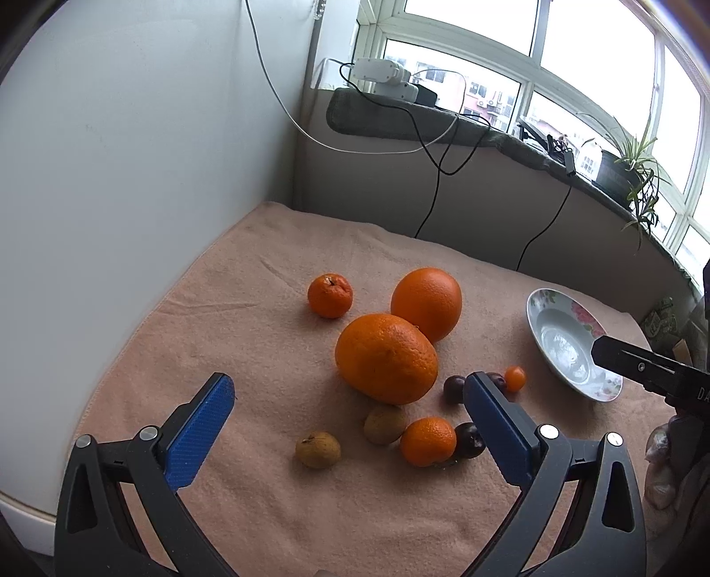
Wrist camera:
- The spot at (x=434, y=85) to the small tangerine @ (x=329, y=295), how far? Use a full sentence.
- The 3D distance between the spot at (x=434, y=85) and the small tangerine @ (x=329, y=295) comes to 1237 mm.
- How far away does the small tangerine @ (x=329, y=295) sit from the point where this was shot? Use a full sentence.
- From the lens, the small tangerine @ (x=329, y=295) is about 238 mm away.
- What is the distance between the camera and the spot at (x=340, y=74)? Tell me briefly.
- The depth of the spot at (x=340, y=74) is 425 mm.
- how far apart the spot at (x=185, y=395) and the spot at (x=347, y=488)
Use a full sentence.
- The straight-line distance between the spot at (x=185, y=395) and the spot at (x=347, y=488) is 131 mm.
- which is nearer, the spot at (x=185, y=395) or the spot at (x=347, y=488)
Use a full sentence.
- Comparing the spot at (x=185, y=395) and the spot at (x=347, y=488), the smaller distance from the camera belongs to the spot at (x=347, y=488).
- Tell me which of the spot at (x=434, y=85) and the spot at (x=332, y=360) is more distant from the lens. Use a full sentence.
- Of the spot at (x=434, y=85) and the spot at (x=332, y=360), the one farther from the camera is the spot at (x=434, y=85).
